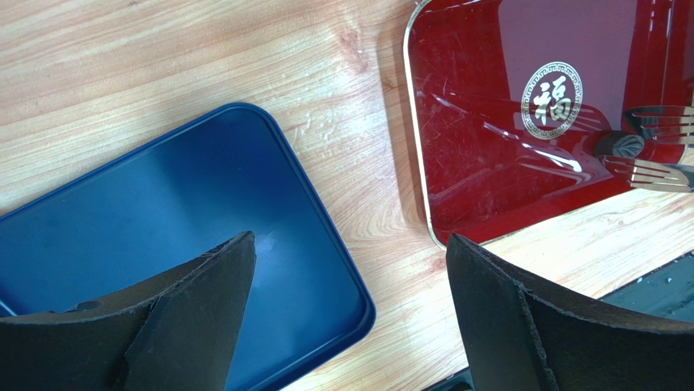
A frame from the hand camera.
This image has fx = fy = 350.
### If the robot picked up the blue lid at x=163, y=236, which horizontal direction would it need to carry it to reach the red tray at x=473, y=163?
Right.

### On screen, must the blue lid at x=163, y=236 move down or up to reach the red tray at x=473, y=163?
Up.

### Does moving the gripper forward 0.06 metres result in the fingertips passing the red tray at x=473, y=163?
No.

